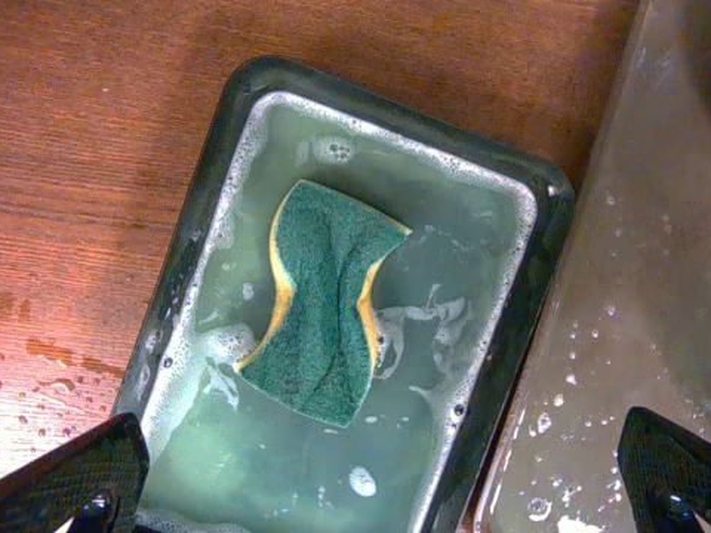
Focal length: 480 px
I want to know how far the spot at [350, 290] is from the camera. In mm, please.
Somewhere near 252 millimeters.

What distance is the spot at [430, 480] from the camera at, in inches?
Approximately 11.0 inches.

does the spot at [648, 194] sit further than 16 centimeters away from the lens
yep

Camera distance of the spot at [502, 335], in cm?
About 27.4 centimeters.

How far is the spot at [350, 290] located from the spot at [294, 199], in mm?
About 57 millimeters apart.

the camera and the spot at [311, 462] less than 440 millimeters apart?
yep

